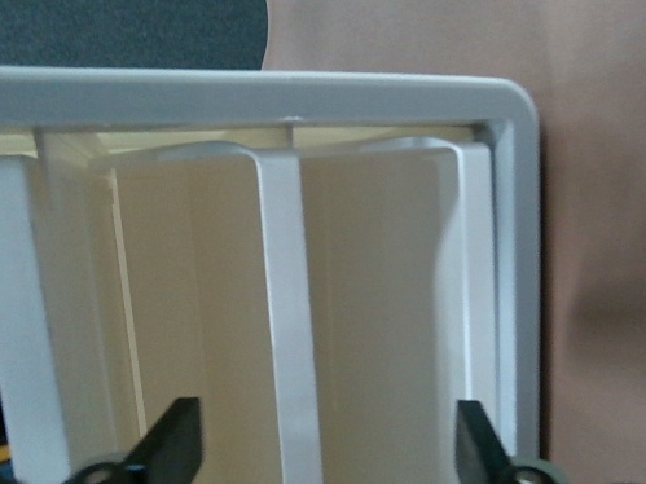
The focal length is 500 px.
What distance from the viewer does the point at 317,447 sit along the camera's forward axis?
0.151 m

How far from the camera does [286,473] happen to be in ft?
0.489

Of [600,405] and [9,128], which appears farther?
[600,405]

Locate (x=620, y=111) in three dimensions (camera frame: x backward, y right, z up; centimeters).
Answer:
(-13.6, 8.5, 3.7)

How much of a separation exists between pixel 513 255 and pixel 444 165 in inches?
1.49

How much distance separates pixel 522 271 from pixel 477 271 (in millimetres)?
15

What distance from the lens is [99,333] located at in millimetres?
173

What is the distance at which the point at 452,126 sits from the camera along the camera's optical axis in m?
0.157

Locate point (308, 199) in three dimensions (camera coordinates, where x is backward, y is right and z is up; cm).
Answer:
(-28.8, -0.8, 2.4)

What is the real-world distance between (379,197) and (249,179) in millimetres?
80

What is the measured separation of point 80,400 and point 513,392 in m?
0.136

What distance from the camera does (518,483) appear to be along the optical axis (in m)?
0.104

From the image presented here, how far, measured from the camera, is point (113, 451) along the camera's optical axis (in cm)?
17.3

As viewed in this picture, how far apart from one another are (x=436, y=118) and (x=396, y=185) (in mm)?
53

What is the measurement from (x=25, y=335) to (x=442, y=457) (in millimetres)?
148

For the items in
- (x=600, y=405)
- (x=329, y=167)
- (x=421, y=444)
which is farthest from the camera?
(x=329, y=167)

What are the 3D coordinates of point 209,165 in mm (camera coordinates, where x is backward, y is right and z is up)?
(-189, -42, 28)

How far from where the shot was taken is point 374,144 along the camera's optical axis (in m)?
0.158

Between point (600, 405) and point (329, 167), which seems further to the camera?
point (329, 167)

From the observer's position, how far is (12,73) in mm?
111

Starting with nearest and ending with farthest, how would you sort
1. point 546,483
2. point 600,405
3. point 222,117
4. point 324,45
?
point 546,483, point 222,117, point 600,405, point 324,45

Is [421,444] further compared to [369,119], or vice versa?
[421,444]

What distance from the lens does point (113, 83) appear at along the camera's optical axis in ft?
0.384
